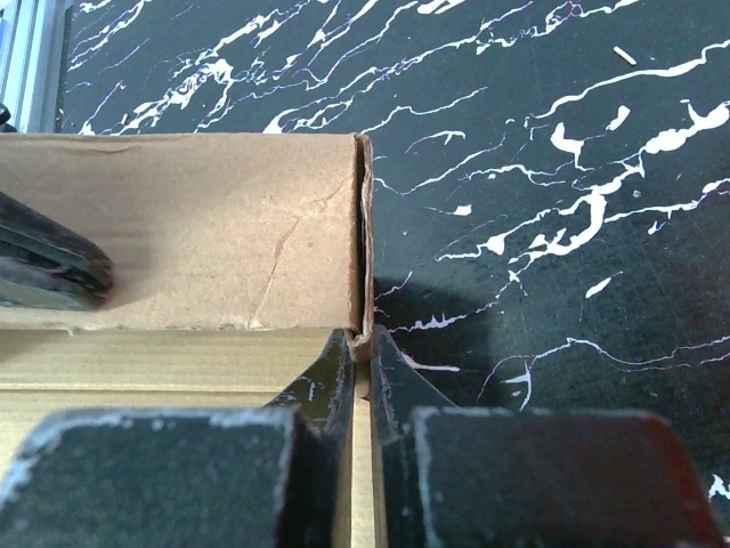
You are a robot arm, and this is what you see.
> Find the depth of the spot at x=154, y=40. [centimeters] Round it. Write numbers in words.
thirty-three centimetres
> How much is the distance from the spot at x=440, y=355 to the spot at x=76, y=30? [centimeters] Round it. Write numbers in words.
forty-four centimetres
> Distance from camera to the spot at x=325, y=50 minus distance to the spot at x=499, y=346: what is it? [centimeters] Round it. Write numbers in words.
nine centimetres
